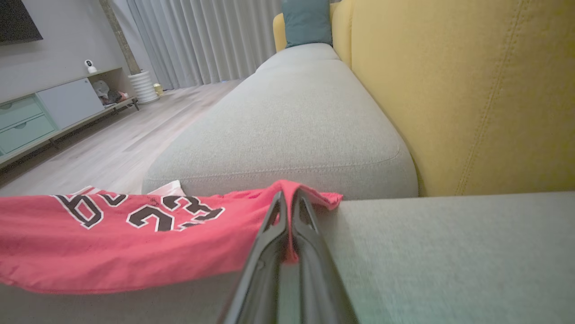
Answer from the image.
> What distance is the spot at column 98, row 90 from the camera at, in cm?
226.0
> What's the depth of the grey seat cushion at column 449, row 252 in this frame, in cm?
16.8
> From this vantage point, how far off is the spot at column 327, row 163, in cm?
38.2
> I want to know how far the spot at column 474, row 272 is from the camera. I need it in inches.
5.9
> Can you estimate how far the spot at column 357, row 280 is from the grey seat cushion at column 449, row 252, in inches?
3.0
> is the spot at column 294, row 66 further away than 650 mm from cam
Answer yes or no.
Yes.
